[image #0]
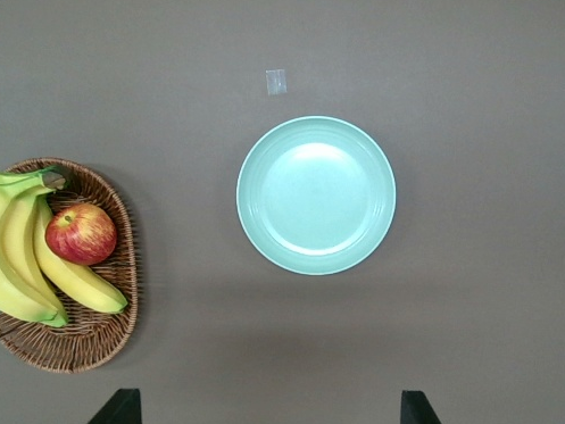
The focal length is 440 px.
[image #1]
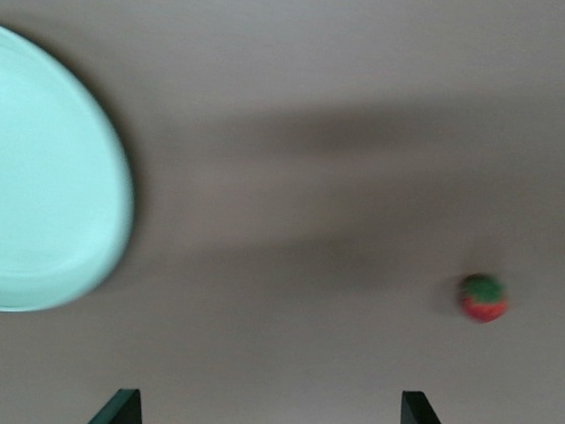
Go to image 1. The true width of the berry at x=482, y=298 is 3.2 cm.
